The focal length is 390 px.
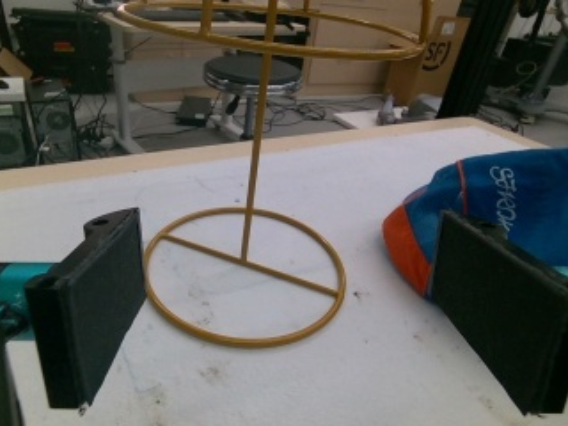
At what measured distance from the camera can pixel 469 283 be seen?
9.0 cm

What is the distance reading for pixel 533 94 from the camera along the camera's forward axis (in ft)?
12.26

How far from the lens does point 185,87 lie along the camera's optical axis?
252.1 centimetres

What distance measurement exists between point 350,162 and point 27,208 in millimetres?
380

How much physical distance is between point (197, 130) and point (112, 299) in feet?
7.64

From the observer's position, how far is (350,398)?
0.23 meters

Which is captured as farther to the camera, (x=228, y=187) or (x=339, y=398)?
(x=228, y=187)

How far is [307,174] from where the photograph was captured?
472mm

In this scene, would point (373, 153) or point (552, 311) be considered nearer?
point (552, 311)

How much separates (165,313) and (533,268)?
222mm

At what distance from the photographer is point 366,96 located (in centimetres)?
329.4

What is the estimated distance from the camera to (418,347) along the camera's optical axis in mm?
266

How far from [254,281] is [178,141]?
78.10 inches

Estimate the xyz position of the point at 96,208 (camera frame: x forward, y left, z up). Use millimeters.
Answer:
(347, 177, 4)

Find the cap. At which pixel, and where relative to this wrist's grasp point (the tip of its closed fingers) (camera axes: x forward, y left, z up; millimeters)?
[531, 199], offset (176, -175, 16)

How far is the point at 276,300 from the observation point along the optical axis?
0.28 m

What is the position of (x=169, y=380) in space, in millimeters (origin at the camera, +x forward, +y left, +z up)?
(213, 65, -96)

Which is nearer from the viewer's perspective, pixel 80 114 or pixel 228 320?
pixel 228 320
